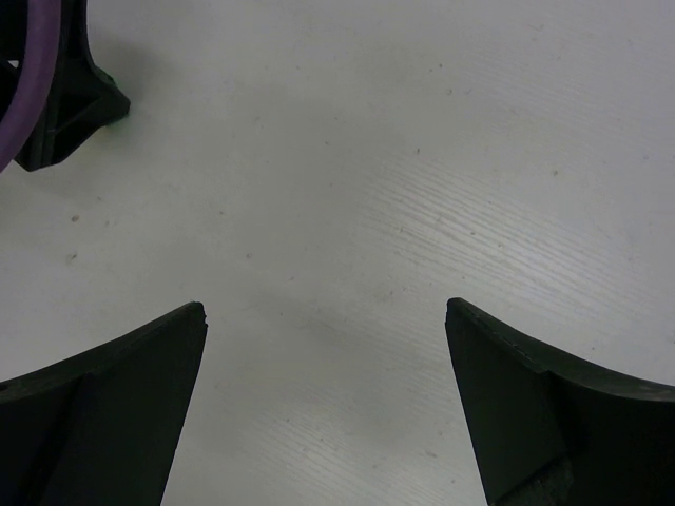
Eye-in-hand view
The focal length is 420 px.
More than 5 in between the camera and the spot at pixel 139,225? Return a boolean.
True
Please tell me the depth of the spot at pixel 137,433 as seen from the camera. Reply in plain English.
Estimated at 3.9 in.
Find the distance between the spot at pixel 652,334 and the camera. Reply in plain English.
Close to 9.8 in.
